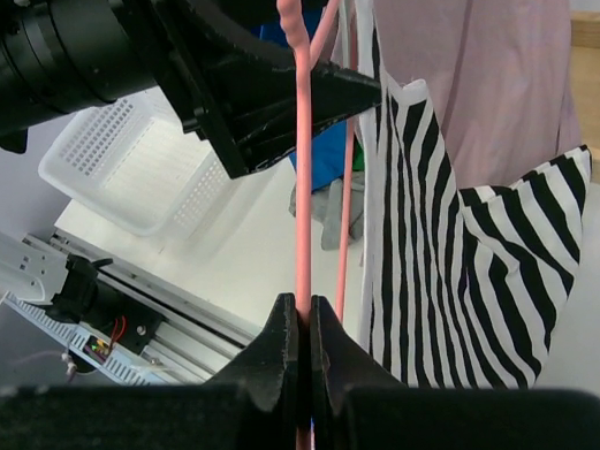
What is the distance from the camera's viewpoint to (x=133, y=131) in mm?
917

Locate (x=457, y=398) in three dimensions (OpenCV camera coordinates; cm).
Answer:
(1.2, 1.3, 3.2)

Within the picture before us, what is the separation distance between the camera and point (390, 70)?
1.602 feet

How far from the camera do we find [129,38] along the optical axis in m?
0.19

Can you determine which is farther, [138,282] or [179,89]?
[138,282]

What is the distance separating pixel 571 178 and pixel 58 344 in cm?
80.1

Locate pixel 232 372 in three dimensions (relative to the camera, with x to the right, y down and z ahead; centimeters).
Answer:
(-1.2, 2.7, 8.2)

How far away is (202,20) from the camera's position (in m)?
0.17

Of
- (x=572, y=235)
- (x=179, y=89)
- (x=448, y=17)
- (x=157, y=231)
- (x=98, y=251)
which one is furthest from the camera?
(x=98, y=251)

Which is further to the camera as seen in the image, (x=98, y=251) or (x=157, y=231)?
(x=98, y=251)

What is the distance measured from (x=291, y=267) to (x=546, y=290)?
1.096ft

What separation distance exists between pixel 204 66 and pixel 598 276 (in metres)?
0.52

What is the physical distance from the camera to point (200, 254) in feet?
2.40

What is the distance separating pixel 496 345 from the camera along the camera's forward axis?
49.8 cm

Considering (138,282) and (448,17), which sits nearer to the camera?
(448,17)

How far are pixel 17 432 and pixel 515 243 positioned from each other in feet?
1.90

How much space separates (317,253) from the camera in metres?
0.66

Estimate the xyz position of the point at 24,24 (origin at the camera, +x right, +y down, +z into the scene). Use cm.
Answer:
(-12.0, -8.7, 20.0)

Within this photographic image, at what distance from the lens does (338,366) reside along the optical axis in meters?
0.08

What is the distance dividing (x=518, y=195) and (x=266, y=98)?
44.3 centimetres

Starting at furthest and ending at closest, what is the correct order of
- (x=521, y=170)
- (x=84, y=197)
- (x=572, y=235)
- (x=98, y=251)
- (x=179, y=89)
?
(x=98, y=251), (x=84, y=197), (x=521, y=170), (x=572, y=235), (x=179, y=89)

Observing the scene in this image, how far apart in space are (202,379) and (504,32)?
0.58 meters

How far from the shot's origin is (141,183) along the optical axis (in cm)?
85.3
